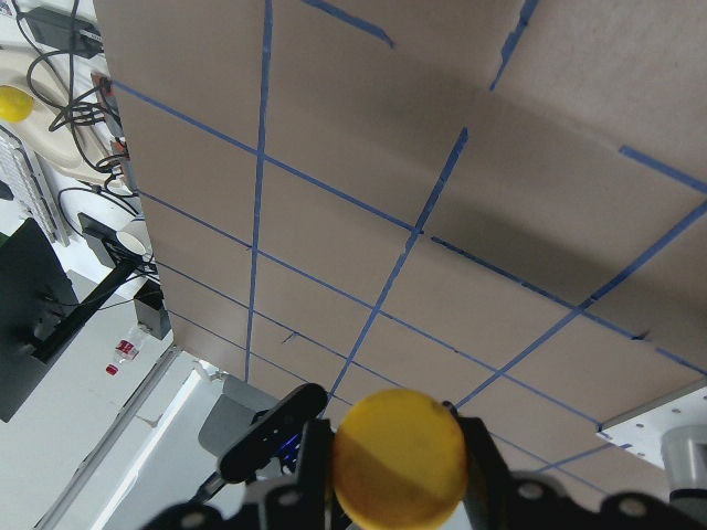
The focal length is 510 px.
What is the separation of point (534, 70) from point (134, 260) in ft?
3.769

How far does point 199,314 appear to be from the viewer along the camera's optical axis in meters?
1.255

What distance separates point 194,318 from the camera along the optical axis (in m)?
1.293

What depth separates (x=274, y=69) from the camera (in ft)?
1.911

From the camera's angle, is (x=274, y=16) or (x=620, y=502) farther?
(x=274, y=16)

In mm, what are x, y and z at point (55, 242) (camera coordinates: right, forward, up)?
(-862, 1444, 55)

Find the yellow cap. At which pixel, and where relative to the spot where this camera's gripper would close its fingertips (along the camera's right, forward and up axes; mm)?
[399,458], offset (0, -23, 7)

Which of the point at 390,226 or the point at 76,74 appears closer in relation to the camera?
the point at 390,226

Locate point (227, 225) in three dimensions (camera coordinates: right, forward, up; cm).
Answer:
(-23.0, 88.6, 6.2)

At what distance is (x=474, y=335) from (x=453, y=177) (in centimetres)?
32.5

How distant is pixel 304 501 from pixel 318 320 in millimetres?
909

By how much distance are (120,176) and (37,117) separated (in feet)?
0.576

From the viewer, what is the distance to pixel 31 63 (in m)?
0.822

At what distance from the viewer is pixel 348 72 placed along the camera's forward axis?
0.545 m

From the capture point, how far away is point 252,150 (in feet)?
2.322

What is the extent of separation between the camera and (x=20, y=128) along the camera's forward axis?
39.61 inches

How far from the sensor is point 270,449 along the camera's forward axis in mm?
340

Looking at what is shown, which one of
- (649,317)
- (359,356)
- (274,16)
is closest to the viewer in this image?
(274,16)
